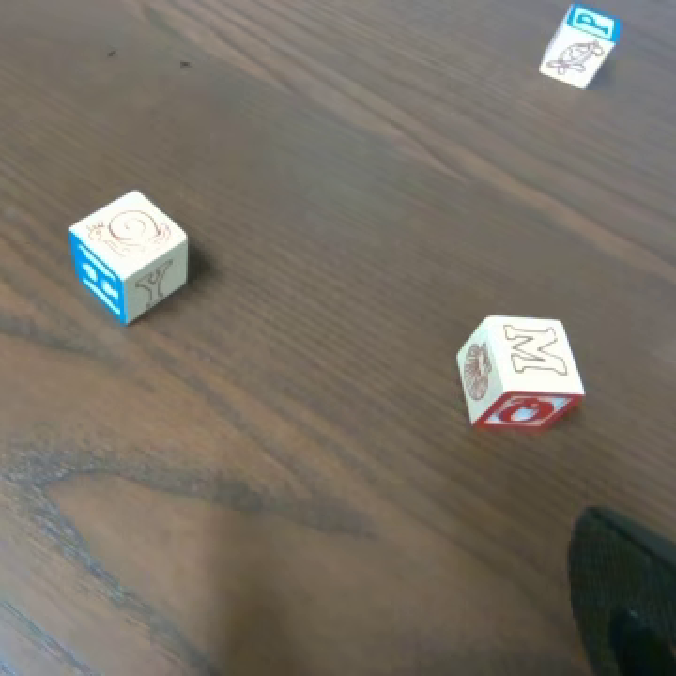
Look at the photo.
> In the image, which direction should the red-and-white block at (522, 385) be nudged to increase its distance from the pale cube at (126, 241), right or left?
[1] right
[2] left
[1] right
> If this photo were flipped horizontally, which side of the pale cube at (126, 241) would the red-and-white block at (522, 385) appear on, left or right?
[1] right
[2] left
[2] left
